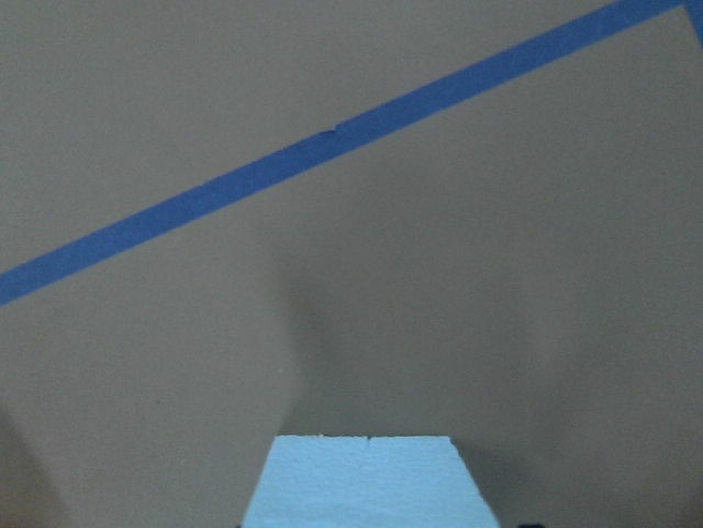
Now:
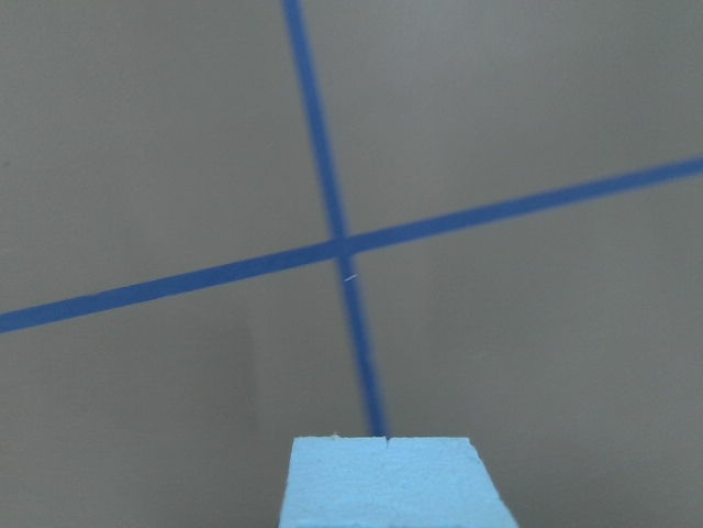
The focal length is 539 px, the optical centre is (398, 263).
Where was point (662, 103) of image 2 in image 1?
out of view
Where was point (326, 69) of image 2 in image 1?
out of view
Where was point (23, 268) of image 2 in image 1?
[183, 130]
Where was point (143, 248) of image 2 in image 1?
[344, 74]
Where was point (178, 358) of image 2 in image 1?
[421, 227]
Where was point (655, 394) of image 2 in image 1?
out of view
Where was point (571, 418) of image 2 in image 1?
out of view
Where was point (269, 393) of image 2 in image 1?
[559, 260]
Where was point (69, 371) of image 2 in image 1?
[273, 267]
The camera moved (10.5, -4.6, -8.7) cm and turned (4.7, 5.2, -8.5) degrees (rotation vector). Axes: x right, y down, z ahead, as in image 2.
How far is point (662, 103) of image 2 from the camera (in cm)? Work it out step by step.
Match in image 1: out of view, so can't triangulate
Estimated depth ≈ 31.5 cm
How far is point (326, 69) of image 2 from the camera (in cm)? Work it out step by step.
Match in image 1: out of view, so can't triangulate
Estimated depth ≈ 29.3 cm
